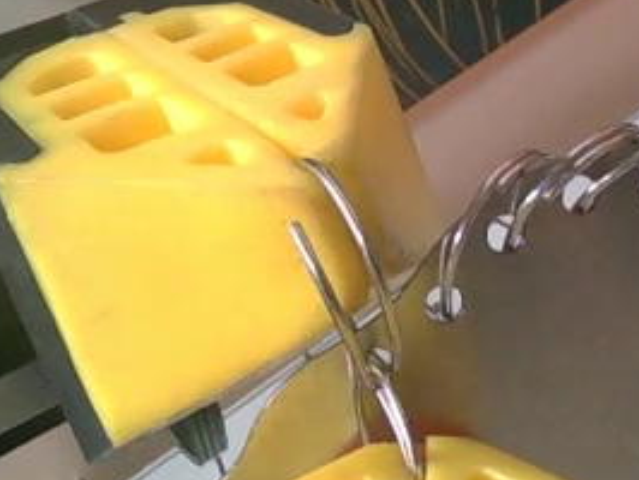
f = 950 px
Pixel (32, 210) further away than pixel (431, 128)? Write 1 for yes and 0 for no.
0
Pixel (126, 354) further away than pixel (548, 99)? Write 1 for yes and 0 for no.
0
Pixel (68, 344) further away than pixel (500, 457)? Write 1 for yes and 0 for no.
1
What distance is pixel (363, 154) from the camera at (cm)?
about 10.1 centimeters
Not the pixel distance, the real one: how far is pixel (500, 457) from pixel (68, 344) (cm)?
about 5.0 centimeters
